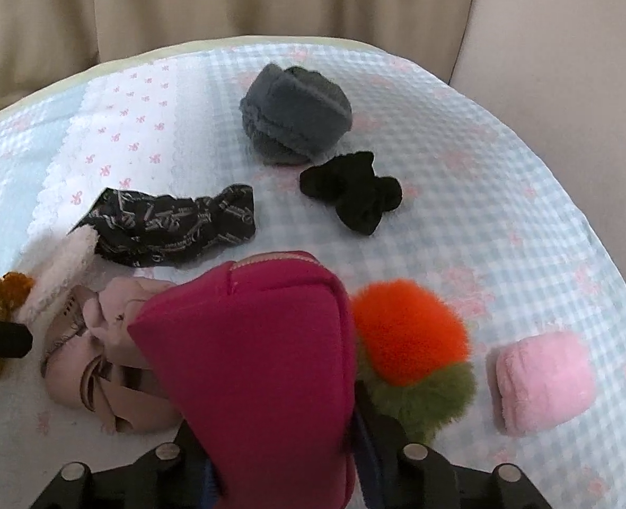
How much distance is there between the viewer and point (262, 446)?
7.5 cm

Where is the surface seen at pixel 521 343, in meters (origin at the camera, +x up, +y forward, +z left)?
(-0.042, 0.142, -0.112)

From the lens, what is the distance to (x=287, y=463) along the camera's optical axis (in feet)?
0.256

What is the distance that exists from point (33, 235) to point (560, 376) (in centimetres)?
35.3

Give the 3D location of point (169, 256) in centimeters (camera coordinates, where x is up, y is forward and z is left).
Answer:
(0.1, 16.5, 7.8)

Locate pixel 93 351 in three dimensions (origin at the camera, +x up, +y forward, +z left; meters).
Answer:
(-0.044, 0.126, 0.107)

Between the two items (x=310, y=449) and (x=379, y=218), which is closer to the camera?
(x=310, y=449)

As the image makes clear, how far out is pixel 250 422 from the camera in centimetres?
7.3

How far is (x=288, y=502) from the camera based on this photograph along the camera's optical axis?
0.082 meters

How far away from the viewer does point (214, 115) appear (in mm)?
278

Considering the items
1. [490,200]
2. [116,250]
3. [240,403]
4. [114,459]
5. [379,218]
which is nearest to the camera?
[240,403]

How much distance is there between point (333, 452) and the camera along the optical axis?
3.18 inches

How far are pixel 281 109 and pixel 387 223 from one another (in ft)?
0.342

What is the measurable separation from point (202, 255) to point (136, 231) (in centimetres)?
4.0

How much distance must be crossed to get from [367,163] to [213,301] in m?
0.169

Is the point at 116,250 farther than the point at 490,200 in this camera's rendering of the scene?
No

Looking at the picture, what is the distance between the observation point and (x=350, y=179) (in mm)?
203

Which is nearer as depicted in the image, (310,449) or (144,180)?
(310,449)

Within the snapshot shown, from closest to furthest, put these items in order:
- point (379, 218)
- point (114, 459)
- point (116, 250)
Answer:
1. point (114, 459)
2. point (116, 250)
3. point (379, 218)

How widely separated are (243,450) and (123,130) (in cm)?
30.4

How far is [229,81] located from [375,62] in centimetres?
22.5

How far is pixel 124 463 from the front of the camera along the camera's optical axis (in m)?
0.107

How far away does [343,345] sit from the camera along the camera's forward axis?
0.252 ft
